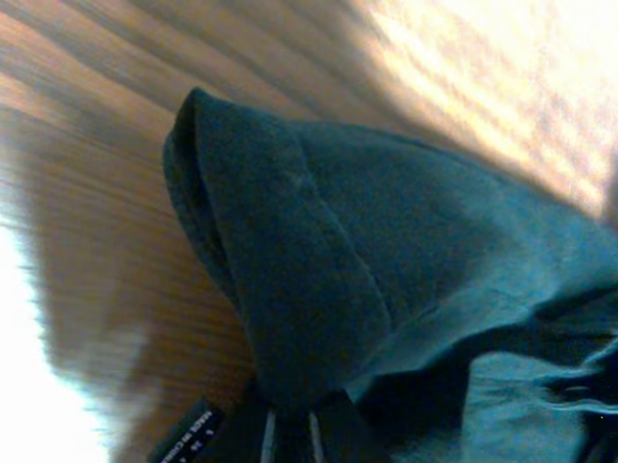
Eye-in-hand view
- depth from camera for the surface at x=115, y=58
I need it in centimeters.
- Around 10 centimeters.
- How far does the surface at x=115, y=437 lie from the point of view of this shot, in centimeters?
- Around 12 centimeters.
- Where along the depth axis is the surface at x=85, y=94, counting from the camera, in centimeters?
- Around 10 centimeters.
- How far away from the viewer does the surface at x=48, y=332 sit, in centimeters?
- Around 11 centimeters.
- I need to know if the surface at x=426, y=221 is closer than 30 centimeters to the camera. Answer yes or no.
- Yes.
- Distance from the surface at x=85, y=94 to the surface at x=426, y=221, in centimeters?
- Around 11 centimeters.
